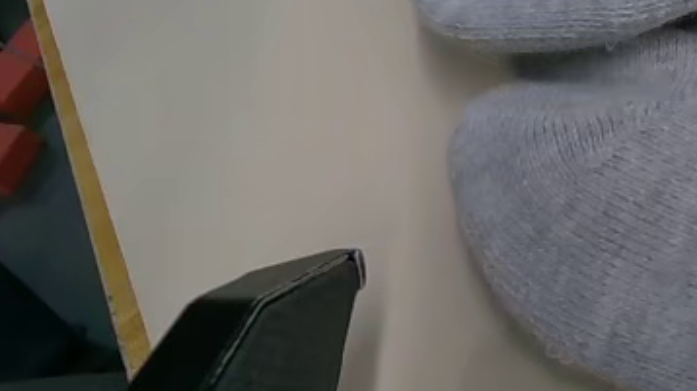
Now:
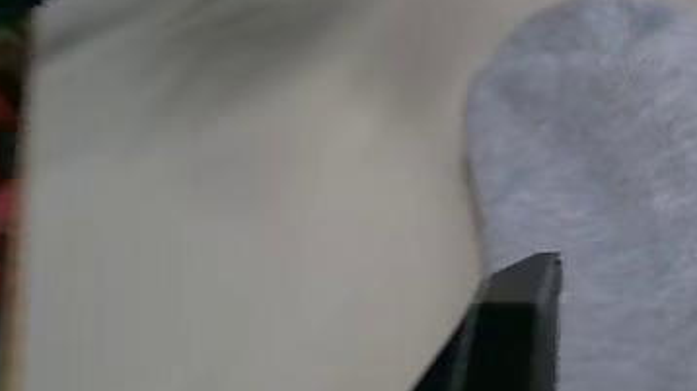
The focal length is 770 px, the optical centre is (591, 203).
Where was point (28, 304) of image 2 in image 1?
[46, 9]
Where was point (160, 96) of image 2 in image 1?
out of view
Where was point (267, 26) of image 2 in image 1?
out of view
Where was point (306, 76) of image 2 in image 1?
out of view
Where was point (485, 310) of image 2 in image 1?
on the gripper
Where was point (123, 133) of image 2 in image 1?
out of view
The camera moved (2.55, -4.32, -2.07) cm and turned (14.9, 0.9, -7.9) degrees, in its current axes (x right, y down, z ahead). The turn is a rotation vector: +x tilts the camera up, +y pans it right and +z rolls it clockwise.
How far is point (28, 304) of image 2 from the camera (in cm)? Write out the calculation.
In image 1: (46, 9)
Lens distortion: too large to triangulate
Depth ≈ 20.5 cm
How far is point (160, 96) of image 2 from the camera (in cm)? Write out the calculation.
In image 1: out of view, so can't triangulate
Depth ≈ 27.3 cm
